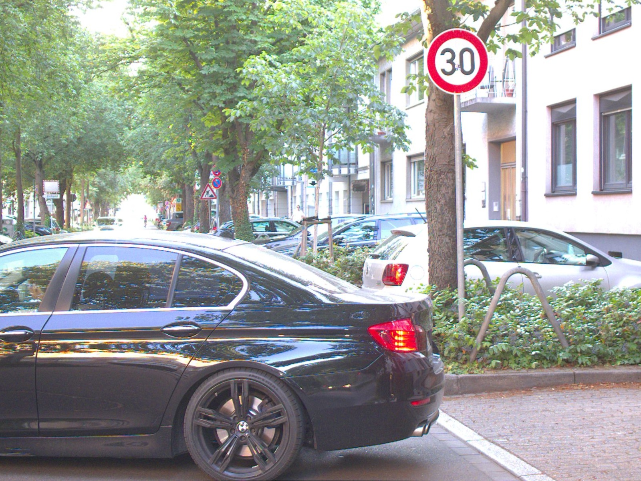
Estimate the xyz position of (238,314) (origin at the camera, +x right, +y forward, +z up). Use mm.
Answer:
(-462, 7751, -414)

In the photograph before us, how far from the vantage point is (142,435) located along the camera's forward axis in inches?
304

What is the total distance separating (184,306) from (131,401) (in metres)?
1.75

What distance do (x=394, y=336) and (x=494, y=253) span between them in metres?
7.79

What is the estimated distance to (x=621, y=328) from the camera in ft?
41.4

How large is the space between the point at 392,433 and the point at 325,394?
423 millimetres

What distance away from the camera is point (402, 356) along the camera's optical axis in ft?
25.1

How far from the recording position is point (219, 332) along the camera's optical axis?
7.65 meters

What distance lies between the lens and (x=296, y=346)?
7614 mm

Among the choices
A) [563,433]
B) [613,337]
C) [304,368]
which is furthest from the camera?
[613,337]

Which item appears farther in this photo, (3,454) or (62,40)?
(62,40)

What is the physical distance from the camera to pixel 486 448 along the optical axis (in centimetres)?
936

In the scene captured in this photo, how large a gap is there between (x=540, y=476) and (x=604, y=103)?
19.6m

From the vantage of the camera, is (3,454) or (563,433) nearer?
(3,454)

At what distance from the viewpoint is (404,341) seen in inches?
301

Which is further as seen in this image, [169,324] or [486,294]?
[486,294]

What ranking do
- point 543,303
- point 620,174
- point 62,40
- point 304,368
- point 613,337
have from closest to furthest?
point 304,368
point 613,337
point 543,303
point 620,174
point 62,40

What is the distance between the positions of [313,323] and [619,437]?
2934 mm

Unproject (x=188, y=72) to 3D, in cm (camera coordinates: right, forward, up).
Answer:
(-404, 4201, 511)

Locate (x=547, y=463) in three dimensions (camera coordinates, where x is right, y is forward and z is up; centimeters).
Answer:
(143, 869, -140)

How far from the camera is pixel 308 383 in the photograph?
7.69 m

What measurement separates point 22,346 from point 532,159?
25.3 m

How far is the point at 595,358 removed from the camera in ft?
40.4
